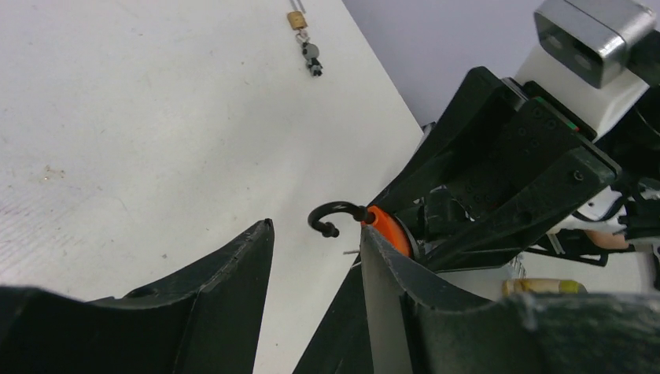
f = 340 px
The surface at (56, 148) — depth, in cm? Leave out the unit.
31.5
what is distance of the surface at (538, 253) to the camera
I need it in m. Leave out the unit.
1.513
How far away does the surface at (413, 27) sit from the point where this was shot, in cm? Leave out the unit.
69.6
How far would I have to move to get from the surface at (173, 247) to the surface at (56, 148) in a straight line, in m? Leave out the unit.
0.144
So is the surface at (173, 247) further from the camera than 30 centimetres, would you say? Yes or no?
Yes.
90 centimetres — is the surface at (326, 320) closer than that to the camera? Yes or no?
Yes.
